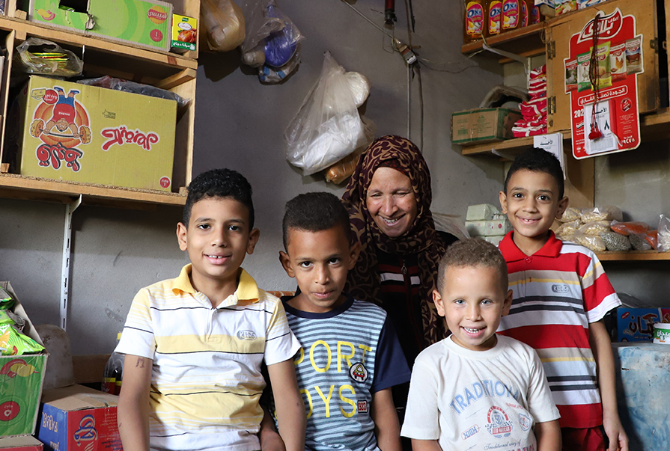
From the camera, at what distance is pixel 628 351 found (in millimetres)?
1743

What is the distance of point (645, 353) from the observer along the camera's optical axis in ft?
5.60

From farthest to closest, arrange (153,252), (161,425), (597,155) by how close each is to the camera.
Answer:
(597,155), (153,252), (161,425)

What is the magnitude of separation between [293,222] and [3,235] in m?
1.15

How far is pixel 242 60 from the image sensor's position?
8.67 ft

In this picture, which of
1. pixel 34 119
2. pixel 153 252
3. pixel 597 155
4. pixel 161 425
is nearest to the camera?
pixel 161 425

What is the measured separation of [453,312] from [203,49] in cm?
160

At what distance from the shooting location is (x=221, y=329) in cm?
137

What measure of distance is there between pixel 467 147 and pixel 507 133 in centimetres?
25

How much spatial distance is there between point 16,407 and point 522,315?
49.3 inches

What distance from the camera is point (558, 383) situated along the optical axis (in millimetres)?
1562

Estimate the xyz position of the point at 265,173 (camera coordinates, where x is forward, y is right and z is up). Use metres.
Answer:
(2.72, -0.30, 0.22)

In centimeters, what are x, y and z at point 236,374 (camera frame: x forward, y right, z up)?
(135, -21, -32)

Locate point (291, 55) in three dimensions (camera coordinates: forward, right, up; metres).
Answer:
(2.72, -0.19, 0.73)

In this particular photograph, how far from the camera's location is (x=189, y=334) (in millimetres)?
1338

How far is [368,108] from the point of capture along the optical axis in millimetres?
3067

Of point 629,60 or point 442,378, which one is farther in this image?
point 629,60

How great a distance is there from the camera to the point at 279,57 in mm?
2675

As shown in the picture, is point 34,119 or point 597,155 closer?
point 34,119

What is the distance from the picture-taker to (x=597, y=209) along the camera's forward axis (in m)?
2.83

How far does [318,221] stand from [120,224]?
3.73 feet

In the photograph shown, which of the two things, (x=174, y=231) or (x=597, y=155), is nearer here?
(x=174, y=231)

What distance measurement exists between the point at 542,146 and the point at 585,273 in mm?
1478
